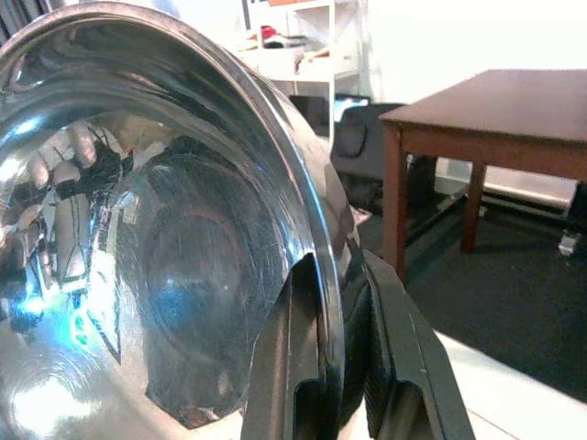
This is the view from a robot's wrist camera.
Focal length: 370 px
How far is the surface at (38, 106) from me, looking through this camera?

Roughly 0.132 metres.

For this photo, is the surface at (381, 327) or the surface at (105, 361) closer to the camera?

The surface at (381, 327).

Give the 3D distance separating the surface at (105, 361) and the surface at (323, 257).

Roughly 0.130 metres.

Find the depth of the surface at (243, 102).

Roughly 0.080 metres.

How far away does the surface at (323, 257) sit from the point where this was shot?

Roughly 0.070 metres.

